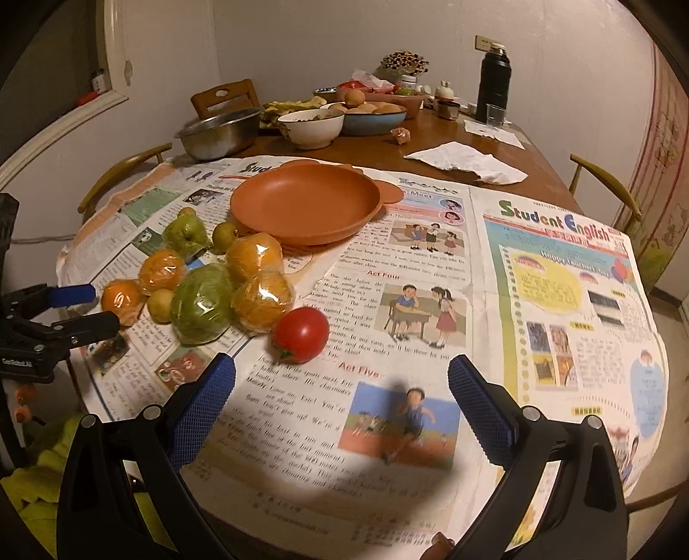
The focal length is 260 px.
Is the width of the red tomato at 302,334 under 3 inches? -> yes
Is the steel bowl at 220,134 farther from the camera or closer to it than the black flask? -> closer
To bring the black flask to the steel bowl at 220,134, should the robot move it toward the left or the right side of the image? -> left
